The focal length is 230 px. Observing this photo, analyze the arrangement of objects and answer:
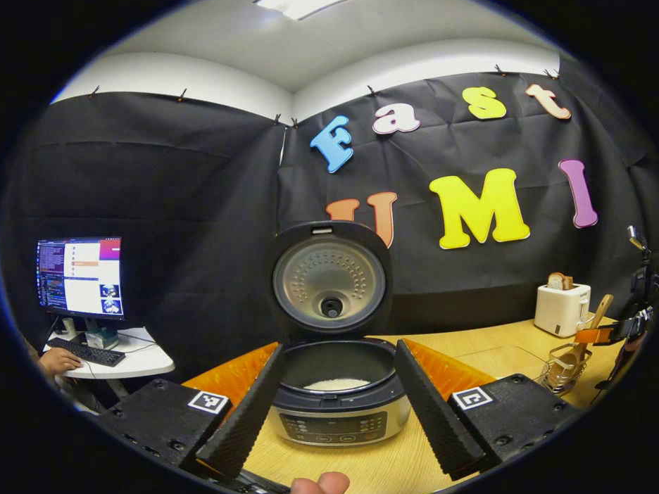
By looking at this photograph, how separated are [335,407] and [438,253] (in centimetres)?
66.4

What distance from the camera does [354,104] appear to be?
0.964 m

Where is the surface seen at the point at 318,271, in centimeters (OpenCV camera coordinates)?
(-1.8, 4.7, 37.2)

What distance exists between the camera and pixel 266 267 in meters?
0.356

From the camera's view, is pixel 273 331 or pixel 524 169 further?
pixel 273 331

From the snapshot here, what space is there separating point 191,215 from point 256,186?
373mm

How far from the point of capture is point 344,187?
954 mm

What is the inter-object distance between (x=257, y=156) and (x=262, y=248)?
1.804 feet

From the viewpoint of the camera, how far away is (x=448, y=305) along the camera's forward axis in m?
0.662

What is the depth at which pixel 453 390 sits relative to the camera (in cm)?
6.9

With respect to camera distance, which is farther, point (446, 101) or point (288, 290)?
point (446, 101)

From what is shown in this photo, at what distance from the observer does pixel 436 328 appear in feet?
2.254

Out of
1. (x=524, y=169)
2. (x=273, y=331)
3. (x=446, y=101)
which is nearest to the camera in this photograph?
(x=524, y=169)

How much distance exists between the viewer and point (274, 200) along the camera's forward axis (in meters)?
1.103

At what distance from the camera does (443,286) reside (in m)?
0.676

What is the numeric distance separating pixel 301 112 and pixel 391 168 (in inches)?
53.29

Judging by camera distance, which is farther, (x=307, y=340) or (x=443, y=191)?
(x=443, y=191)

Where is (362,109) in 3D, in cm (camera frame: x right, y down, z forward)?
(15.8, -79.8, 93.2)

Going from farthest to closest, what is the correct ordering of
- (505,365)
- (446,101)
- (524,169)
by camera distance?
(446,101) > (524,169) > (505,365)

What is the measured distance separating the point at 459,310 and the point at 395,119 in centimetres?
93.5

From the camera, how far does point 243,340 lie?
34.57 inches

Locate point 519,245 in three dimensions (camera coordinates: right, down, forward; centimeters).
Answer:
(60.6, -0.7, 52.6)

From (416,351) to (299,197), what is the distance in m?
1.020
